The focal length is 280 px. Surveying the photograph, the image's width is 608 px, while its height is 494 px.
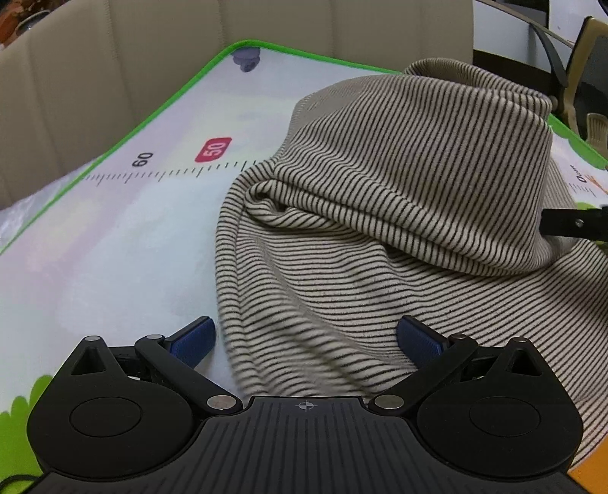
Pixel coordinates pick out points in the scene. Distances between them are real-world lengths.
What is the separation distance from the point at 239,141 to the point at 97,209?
18.4 centimetres

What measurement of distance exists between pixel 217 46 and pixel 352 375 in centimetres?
47.9

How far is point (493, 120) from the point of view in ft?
0.369

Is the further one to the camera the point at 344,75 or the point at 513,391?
the point at 344,75

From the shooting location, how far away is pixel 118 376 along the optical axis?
0.061 meters

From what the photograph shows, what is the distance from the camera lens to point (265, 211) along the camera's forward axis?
0.623 feet

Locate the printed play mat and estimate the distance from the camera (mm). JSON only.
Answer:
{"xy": [113, 236], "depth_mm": 213}

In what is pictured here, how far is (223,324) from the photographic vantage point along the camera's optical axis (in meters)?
0.140

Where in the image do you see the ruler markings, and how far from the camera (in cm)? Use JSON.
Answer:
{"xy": [162, 175], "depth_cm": 27.9}

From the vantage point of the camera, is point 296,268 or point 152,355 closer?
point 152,355

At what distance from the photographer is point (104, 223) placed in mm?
227

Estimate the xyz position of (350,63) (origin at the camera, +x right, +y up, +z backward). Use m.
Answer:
(0.076, 0.319, -0.409)

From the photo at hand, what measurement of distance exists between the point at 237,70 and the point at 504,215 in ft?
1.396

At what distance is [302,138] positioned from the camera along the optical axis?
0.669 ft

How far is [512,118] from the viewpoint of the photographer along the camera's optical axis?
10.5 cm

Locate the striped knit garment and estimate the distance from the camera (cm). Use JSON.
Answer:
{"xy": [380, 212], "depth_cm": 16.0}

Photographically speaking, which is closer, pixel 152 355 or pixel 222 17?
pixel 152 355

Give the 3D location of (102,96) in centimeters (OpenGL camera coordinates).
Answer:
(-34.8, 26.0, -33.6)

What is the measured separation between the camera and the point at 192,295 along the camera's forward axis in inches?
6.60

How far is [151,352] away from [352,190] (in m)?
0.137
